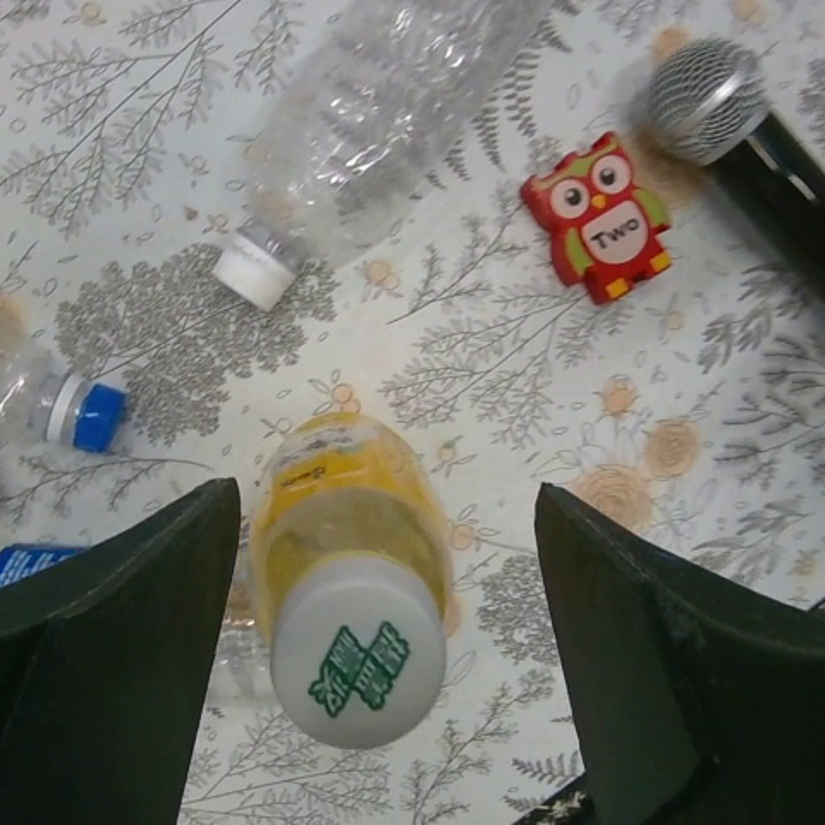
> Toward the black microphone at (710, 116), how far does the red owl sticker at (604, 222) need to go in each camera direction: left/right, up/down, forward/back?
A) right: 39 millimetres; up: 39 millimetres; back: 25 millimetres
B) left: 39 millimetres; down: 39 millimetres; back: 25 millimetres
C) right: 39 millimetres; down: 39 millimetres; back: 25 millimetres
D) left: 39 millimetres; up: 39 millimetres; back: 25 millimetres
A) right: 39 millimetres; up: 39 millimetres; back: 25 millimetres
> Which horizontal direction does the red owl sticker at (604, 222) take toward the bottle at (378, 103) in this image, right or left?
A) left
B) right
A) left
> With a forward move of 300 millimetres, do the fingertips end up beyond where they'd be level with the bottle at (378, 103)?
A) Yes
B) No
A) Yes
